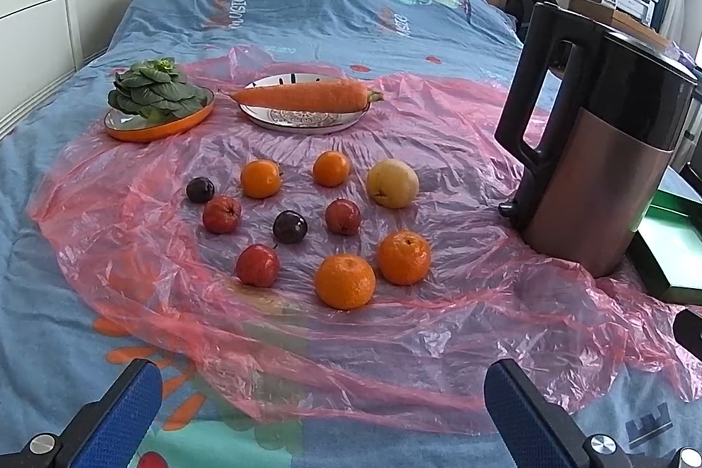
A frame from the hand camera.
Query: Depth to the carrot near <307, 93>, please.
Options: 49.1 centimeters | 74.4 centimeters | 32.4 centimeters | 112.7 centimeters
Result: 49.1 centimeters
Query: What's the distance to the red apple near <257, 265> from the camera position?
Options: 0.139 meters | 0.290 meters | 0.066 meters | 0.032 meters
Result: 0.290 meters
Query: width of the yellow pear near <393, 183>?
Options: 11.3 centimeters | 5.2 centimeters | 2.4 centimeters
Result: 5.2 centimeters
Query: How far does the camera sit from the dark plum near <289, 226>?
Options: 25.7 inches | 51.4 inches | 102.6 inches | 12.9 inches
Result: 12.9 inches
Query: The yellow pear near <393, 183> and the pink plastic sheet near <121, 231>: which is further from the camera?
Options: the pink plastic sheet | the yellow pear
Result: the yellow pear
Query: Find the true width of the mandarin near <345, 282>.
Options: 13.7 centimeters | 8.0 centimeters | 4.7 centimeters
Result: 4.7 centimeters
